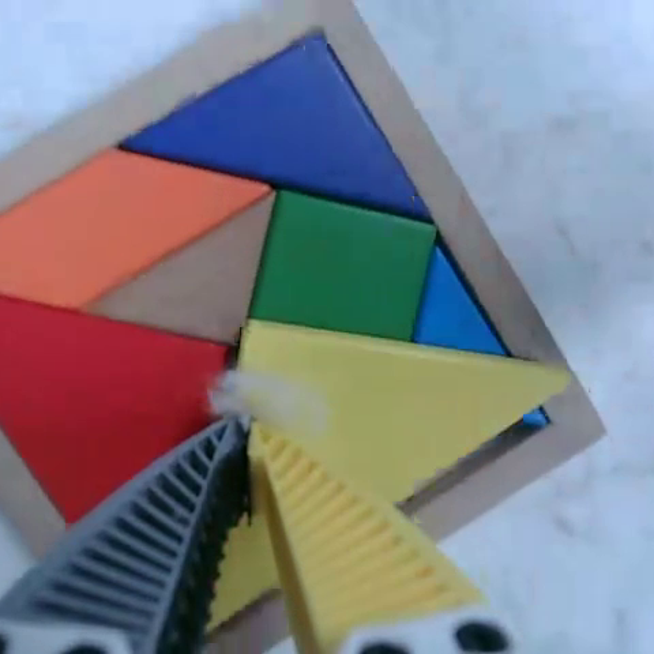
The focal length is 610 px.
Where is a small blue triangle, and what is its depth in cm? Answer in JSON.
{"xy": [447, 307], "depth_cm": 13.3}
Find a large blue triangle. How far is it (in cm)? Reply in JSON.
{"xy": [271, 130], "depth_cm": 12.7}
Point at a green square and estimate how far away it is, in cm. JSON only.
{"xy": [345, 266], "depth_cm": 13.0}
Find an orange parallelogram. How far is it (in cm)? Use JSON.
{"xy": [81, 225], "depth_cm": 12.7}
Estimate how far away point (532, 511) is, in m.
0.15
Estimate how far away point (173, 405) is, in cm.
13.2
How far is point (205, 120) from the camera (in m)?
0.13
